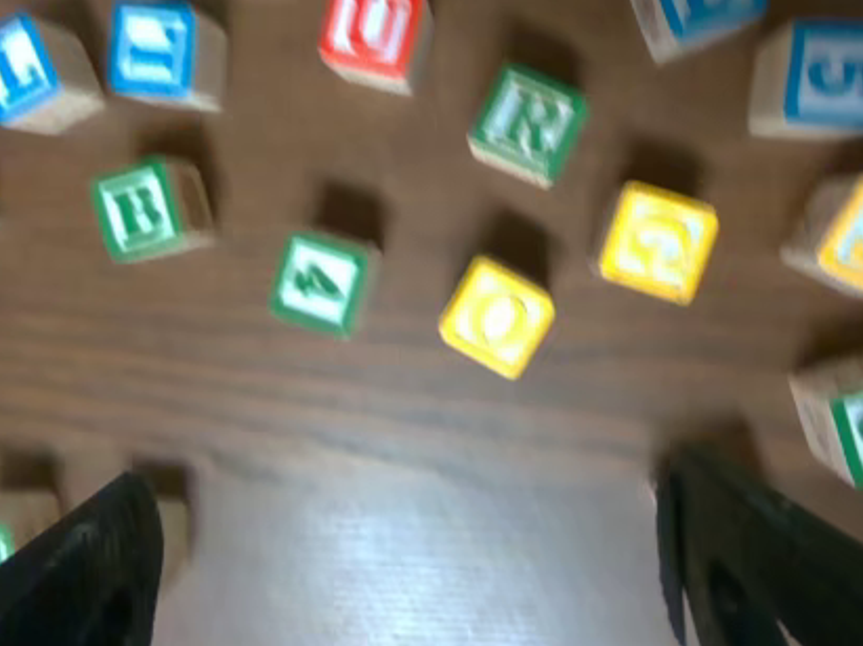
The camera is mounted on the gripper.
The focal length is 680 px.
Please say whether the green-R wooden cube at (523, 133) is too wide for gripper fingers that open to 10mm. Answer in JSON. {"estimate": true}
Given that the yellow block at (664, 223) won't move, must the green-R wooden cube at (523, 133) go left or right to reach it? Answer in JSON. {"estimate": "right"}
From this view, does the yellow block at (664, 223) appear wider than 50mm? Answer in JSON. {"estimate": false}
